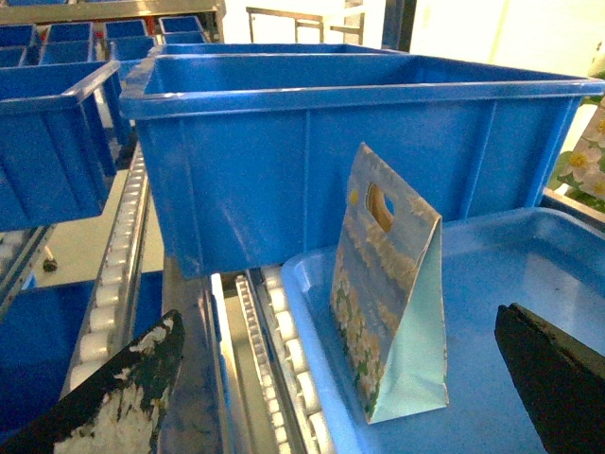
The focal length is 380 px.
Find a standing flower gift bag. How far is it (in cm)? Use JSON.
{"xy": [388, 303], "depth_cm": 22.6}
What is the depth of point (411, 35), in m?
0.84
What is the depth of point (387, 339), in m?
0.23
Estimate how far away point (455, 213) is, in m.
0.44
